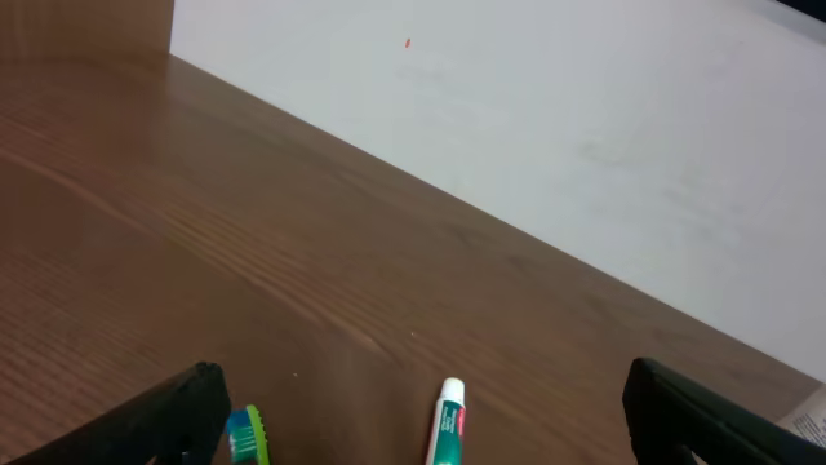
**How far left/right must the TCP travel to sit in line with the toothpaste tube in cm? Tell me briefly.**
2.0 cm to the right, approximately.

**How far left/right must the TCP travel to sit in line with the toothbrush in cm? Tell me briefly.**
9.1 cm to the left, approximately.

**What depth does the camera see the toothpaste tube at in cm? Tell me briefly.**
That's 26.7 cm.

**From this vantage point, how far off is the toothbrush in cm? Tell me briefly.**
I'd estimate 22.7 cm.

